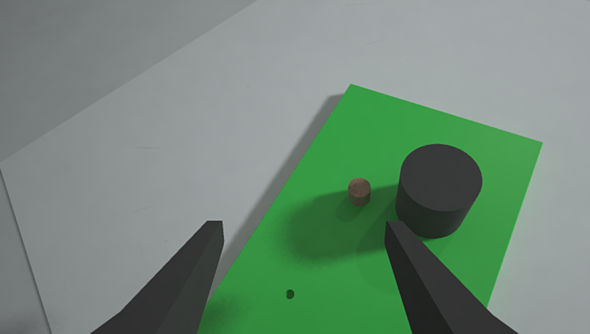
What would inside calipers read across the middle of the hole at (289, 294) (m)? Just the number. 0.005
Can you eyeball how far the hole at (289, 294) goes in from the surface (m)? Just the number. 0.004
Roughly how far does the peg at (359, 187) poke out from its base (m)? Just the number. 0.012
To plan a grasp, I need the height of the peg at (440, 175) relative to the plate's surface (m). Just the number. 0.035
